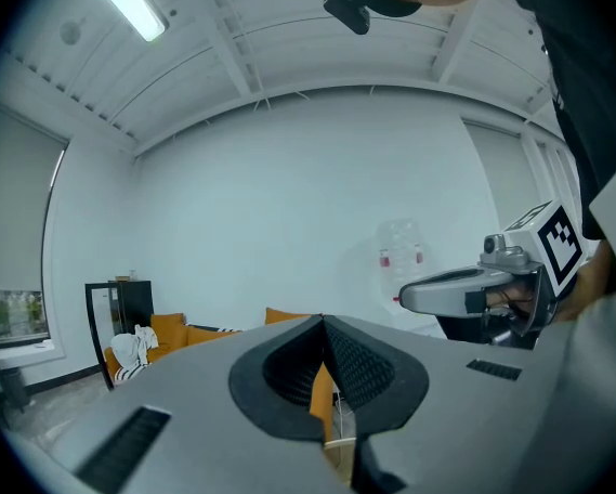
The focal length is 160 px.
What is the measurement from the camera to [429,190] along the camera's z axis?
1110mm

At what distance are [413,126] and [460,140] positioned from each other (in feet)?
1.863

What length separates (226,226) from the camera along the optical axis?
1353 mm

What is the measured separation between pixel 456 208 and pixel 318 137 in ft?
4.523

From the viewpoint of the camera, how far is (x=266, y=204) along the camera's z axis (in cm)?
131.1

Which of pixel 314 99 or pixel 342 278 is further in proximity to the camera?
pixel 314 99

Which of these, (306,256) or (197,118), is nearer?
(306,256)

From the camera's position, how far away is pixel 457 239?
3.415ft

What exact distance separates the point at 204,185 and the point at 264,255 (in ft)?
3.234

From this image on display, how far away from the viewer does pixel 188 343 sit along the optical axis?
1108 mm

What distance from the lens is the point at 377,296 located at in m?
1.117

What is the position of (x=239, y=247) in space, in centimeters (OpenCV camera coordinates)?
(-56.7, 0.8, 131.6)

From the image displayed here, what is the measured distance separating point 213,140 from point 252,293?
1.680 meters

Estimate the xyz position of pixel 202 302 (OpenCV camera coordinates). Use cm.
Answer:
(-95.6, 51.2, 133.3)

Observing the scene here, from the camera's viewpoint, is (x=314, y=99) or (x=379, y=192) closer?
(x=379, y=192)

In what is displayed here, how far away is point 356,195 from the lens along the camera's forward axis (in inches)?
47.38

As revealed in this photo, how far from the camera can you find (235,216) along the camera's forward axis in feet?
4.423

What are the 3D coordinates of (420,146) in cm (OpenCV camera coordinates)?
(102.5, -91.8, 114.5)

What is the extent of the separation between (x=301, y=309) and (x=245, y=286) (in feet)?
1.602

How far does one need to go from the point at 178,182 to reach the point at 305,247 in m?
1.651

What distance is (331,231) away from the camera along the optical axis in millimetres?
1211

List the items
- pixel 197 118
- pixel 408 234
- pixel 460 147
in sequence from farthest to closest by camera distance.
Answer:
pixel 197 118, pixel 460 147, pixel 408 234

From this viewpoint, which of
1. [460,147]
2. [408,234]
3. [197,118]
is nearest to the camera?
[408,234]
